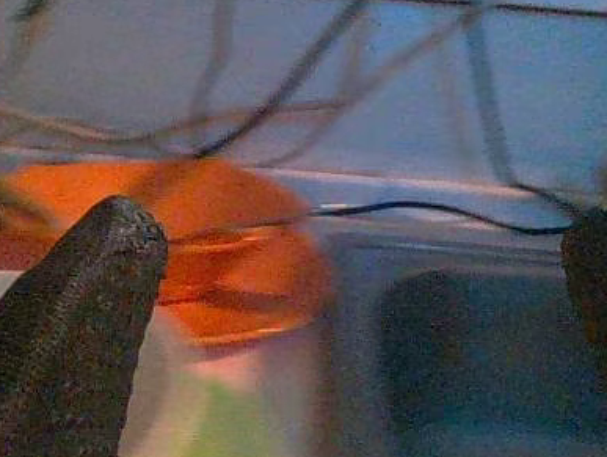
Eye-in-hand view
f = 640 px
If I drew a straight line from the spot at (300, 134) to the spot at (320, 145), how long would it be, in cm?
roughly 2.0 cm
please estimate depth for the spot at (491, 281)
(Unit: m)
It's about 0.489 m away.
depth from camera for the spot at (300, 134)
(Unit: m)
Around 0.549 m.
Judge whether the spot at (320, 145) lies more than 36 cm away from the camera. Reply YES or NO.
YES
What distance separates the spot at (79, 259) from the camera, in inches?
That's 3.1 in.
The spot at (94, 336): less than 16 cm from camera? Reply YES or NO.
YES
